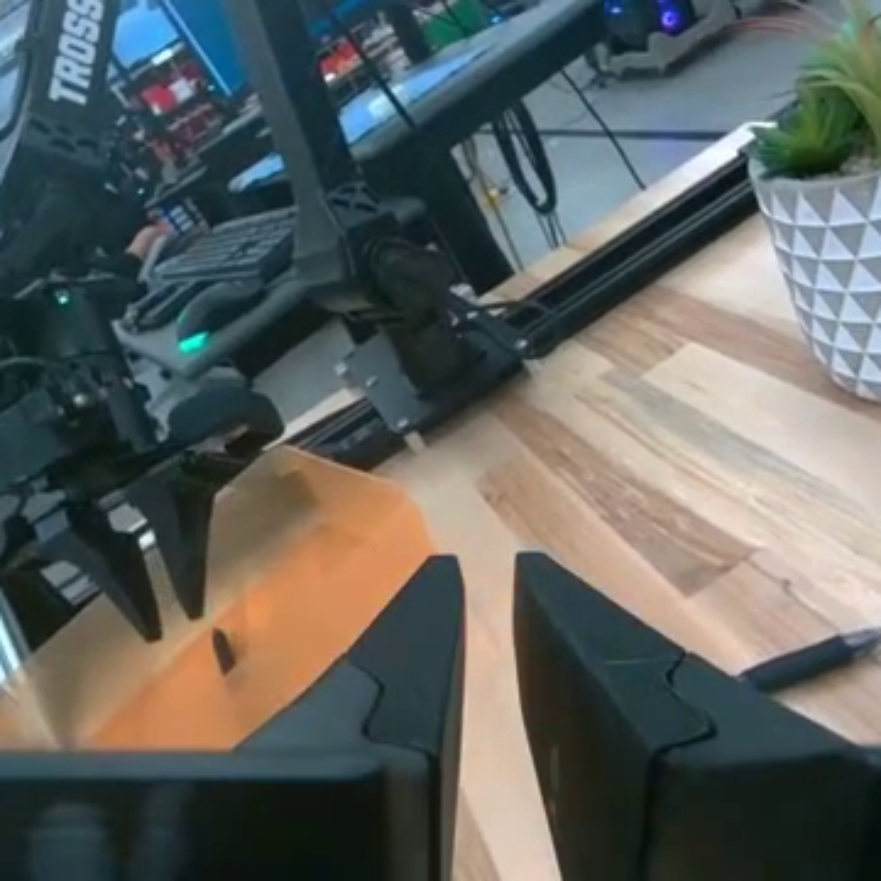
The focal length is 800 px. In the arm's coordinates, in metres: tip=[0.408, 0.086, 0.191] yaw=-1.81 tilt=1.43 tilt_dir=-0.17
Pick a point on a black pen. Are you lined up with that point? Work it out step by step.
Black pen: at (835, 652)
Where the gripper would land if lowered straight down: below the picture
Gap right in the picture: about 0.067 m
Gap up in the picture: about 0.135 m
Picture right, in the arm's axes = (cos(yaw), sin(yaw)) = (cos(-1.81), sin(-1.81)) = (-0.237, -0.972)
Picture up, in the arm's axes = (-sin(yaw), cos(yaw)) = (0.972, -0.237)
Move = gap right * picture right + gap up * picture up = 0.067 * (-0.237, -0.972) + 0.135 * (0.972, -0.237) = (0.115, -0.097) m
Goal = tip + move = (0.408, 0.086) + (0.115, -0.097) = (0.523, -0.011) m
Distance to move = sqrt(0.115^2 + (-0.097)^2) = 0.150 m
Lined up (within 0.02 m)? 0.150 >= 0.02, so no
